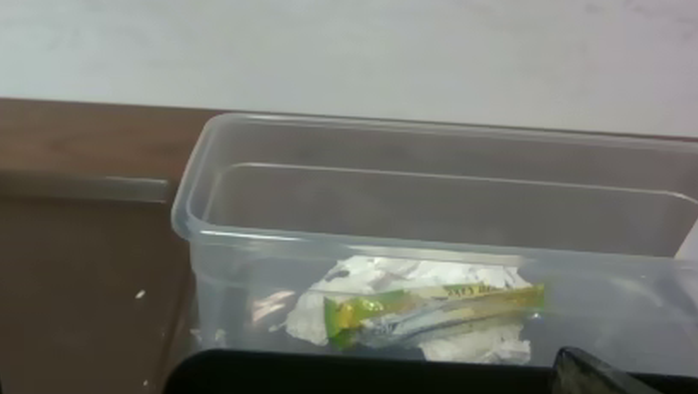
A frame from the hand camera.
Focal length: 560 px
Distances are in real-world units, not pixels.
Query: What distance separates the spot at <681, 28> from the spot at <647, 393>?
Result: Close to 23.5in.
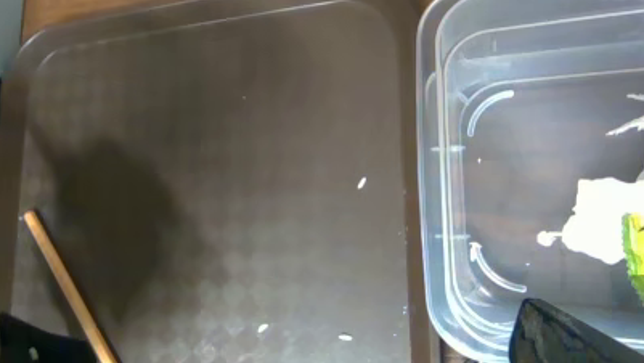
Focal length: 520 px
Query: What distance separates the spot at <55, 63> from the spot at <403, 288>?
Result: Close to 11.4in.
